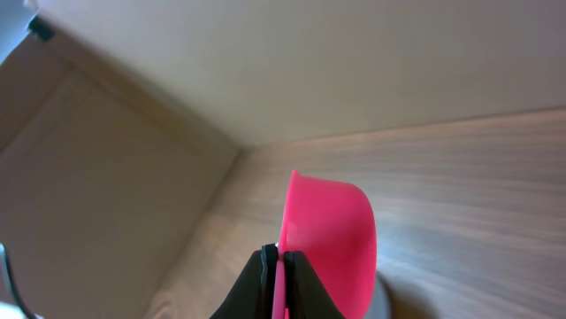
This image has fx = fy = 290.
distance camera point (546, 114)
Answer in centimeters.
34.3 centimeters
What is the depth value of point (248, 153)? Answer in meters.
1.047 meters
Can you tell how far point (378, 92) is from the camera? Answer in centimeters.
47.1 centimeters
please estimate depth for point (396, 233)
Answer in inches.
16.0 inches
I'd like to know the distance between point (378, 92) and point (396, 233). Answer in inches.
8.8 inches
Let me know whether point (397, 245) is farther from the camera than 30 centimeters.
yes
